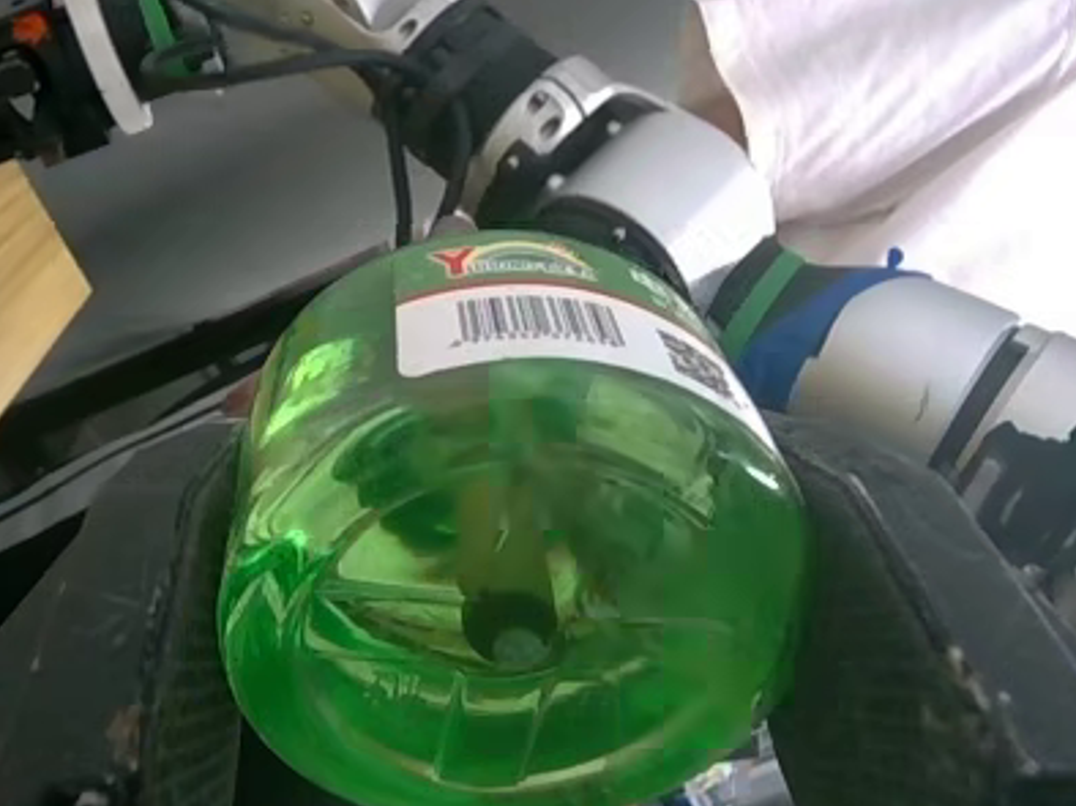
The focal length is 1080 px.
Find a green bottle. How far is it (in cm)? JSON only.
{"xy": [514, 588], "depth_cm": 7.7}
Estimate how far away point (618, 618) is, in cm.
7.8
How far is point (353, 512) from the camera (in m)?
0.074
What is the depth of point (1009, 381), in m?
0.281
